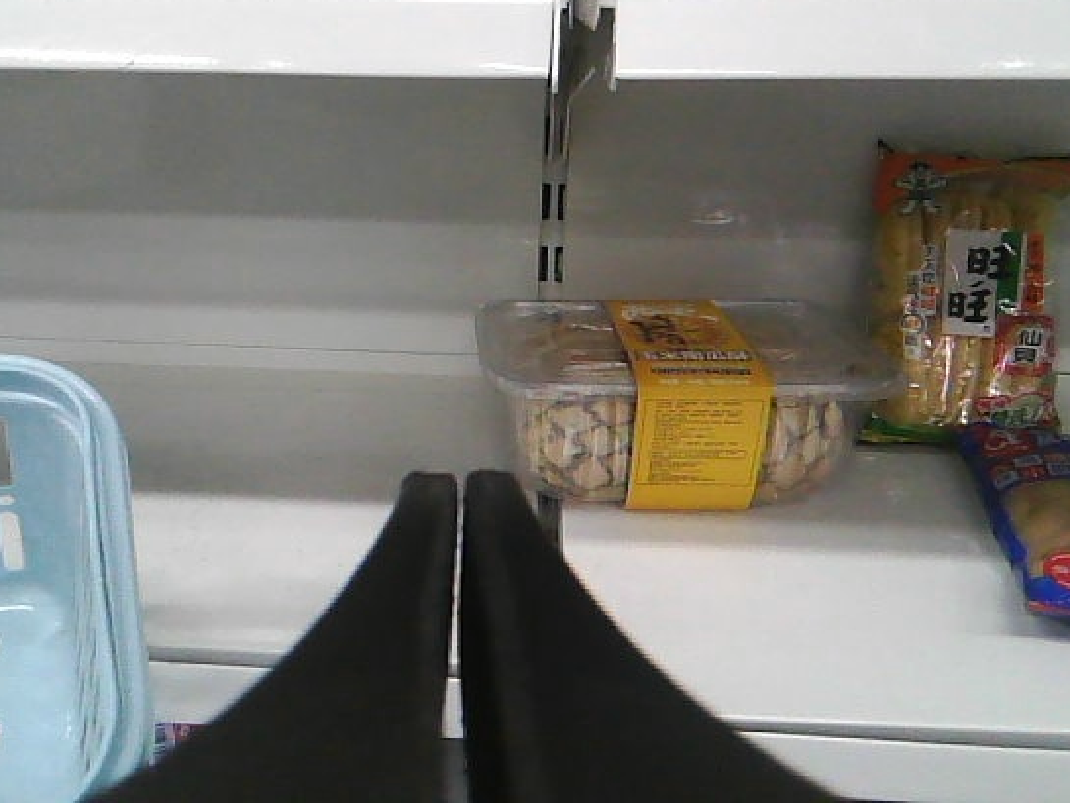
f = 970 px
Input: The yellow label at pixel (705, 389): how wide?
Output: 7.3 cm
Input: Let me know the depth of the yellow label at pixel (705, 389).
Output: 52.8 cm
